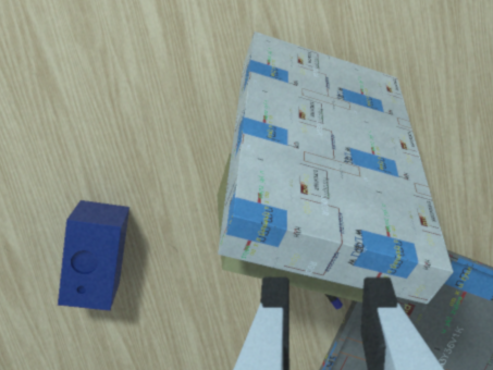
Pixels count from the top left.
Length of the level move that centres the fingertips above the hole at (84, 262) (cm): 15.5
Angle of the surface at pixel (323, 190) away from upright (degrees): 26
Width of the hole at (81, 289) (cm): 0.7
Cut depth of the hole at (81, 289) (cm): 0.4
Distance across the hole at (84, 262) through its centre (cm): 1.9
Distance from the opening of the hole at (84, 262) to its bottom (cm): 0.4
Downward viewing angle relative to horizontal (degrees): 74
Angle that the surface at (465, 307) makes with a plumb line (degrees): 90
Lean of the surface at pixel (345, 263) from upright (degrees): 64
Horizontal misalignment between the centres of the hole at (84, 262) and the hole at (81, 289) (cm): 2.2
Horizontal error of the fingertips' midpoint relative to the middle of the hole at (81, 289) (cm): 17.2
